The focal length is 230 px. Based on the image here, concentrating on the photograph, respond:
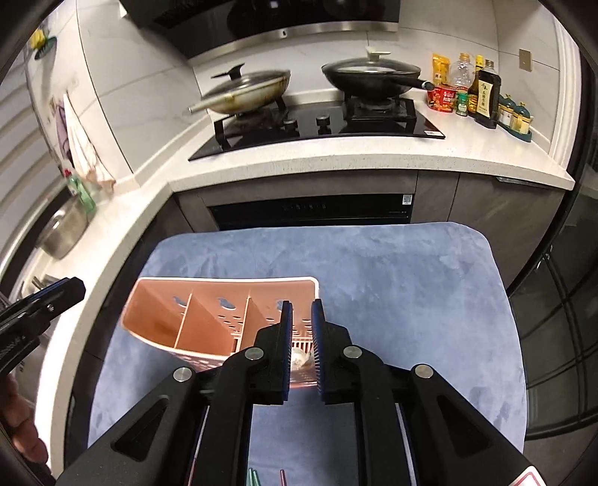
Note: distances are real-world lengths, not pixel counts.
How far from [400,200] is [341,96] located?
23.05 inches

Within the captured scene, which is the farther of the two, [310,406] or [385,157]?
[385,157]

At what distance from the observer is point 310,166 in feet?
1.65

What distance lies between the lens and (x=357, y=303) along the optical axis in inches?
11.79

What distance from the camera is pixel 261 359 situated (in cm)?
7.3

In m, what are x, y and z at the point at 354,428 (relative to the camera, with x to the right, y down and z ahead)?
(0.059, 0.197, 0.197)

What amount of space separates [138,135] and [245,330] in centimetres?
77.3

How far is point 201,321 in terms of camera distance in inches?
8.63

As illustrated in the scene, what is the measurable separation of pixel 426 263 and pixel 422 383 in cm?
30.3

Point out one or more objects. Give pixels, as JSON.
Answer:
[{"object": "white spoon", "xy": [301, 357]}]

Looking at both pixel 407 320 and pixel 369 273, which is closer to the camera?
pixel 407 320

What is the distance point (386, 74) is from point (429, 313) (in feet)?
1.91

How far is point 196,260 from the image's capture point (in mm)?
411

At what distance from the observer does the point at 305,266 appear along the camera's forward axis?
35.5 cm

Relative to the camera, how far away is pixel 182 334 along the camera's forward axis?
191mm

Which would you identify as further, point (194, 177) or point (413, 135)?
point (194, 177)

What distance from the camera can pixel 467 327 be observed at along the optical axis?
240mm

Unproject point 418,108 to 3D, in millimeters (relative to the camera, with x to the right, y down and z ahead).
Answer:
(455, -551, 684)
